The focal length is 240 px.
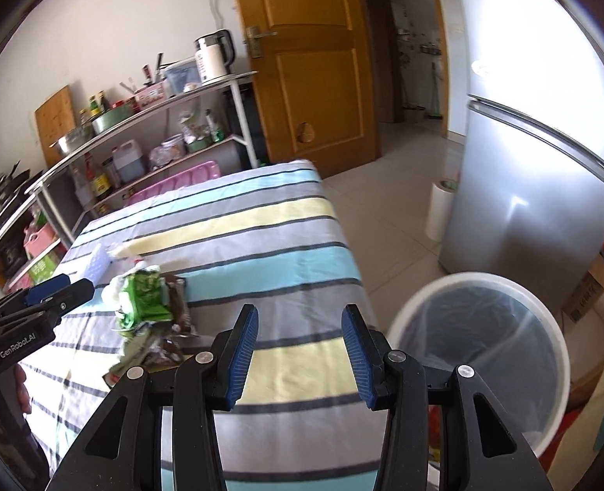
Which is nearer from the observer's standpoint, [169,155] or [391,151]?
[169,155]

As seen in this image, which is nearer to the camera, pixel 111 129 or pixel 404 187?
pixel 111 129

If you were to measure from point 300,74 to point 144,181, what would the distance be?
1.02 m

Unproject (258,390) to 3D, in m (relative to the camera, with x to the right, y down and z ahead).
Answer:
(-0.030, 0.103, 0.146)

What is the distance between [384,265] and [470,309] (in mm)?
639

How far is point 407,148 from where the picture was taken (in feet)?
5.88

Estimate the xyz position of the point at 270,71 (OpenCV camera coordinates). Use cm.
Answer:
(-15.3, -86.3, 95.7)

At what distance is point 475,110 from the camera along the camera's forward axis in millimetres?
416

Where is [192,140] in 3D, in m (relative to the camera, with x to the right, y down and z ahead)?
(-0.584, -0.566, 1.105)

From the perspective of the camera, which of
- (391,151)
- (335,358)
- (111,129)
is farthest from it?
(391,151)

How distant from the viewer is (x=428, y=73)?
240.7cm

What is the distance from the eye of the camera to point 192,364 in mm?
69

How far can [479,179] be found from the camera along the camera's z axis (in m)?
0.50

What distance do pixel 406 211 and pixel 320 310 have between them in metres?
1.08

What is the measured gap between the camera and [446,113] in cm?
183.5

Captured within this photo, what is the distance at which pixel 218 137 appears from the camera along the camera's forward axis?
3.883 feet

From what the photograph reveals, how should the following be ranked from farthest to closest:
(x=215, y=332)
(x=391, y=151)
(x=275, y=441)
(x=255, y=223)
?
(x=391, y=151), (x=255, y=223), (x=215, y=332), (x=275, y=441)

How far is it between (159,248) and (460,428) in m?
0.36

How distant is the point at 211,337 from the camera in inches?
7.26

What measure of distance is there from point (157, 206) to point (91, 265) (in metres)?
0.19

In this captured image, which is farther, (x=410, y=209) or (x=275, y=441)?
(x=410, y=209)

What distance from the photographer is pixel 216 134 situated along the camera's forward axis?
1170 millimetres

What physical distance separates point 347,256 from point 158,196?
422 mm
